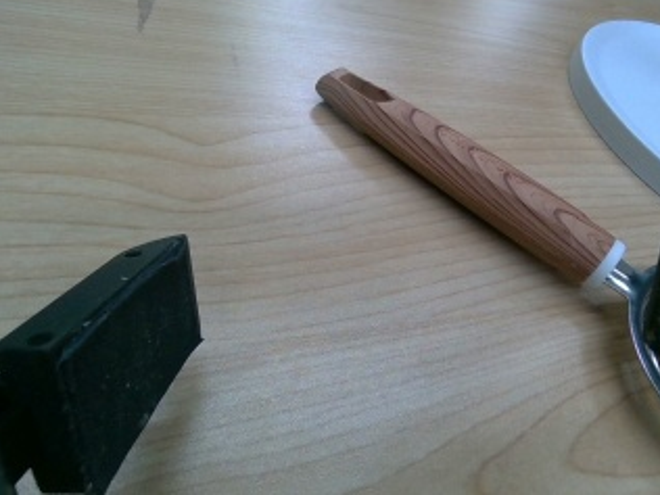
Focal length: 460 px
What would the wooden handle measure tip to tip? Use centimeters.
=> 11.7
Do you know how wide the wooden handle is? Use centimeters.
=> 1.9
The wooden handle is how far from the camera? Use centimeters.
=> 14.7
